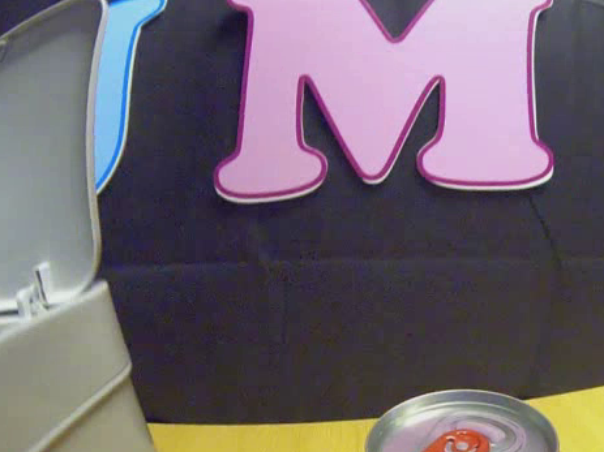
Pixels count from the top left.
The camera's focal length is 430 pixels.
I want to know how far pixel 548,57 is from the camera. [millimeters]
386
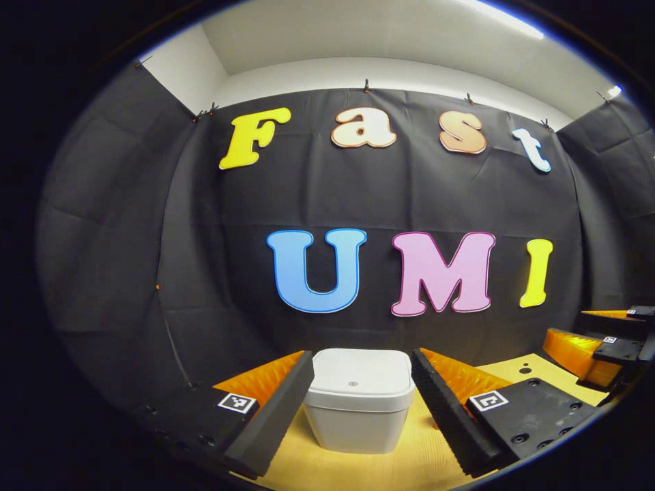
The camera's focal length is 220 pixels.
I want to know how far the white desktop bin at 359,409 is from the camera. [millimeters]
243
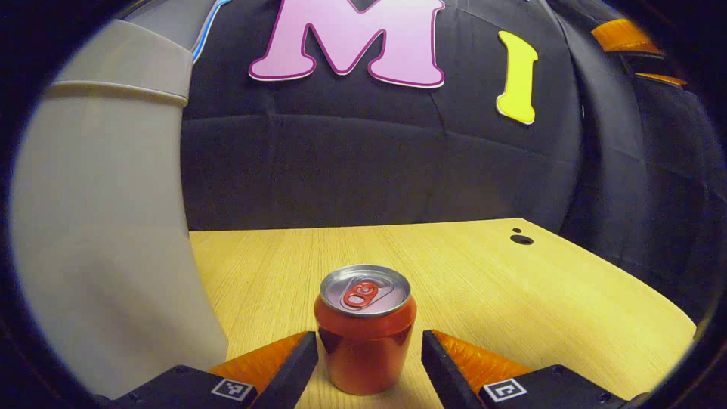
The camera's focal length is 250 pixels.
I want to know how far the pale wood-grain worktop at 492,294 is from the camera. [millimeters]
284
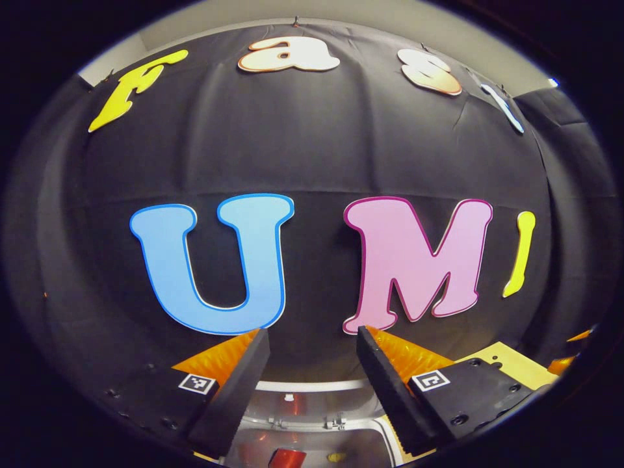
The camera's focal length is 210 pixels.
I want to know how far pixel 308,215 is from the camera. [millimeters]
335
